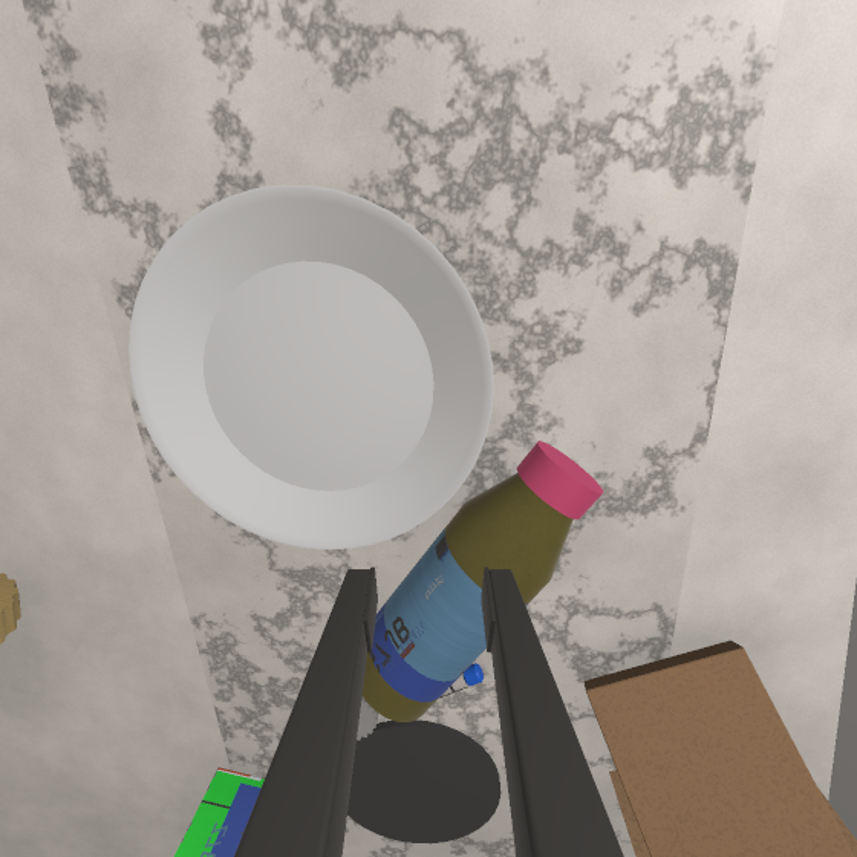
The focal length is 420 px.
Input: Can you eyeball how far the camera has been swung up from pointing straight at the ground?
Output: 19 degrees.
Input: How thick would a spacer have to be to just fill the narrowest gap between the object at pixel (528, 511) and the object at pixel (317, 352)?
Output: 6 mm.
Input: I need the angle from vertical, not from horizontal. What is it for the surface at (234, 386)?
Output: 90 degrees.
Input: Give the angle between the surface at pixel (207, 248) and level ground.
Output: 26 degrees.
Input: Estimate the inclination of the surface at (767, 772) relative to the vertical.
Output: 54 degrees.
